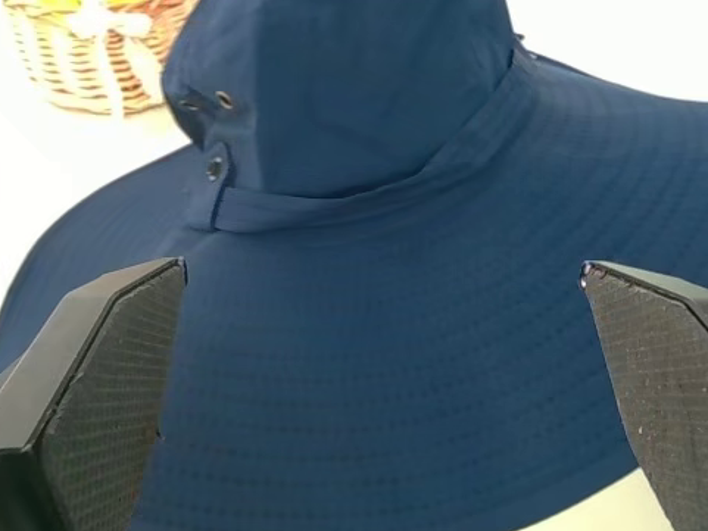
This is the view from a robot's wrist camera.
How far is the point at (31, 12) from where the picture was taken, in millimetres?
~463 mm

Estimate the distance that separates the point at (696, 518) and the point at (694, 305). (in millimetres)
~28 mm

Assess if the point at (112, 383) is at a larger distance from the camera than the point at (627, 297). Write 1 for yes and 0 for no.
0

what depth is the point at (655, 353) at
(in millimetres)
~87 mm

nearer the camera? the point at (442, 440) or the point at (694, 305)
the point at (694, 305)

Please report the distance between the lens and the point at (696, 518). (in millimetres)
~78 mm

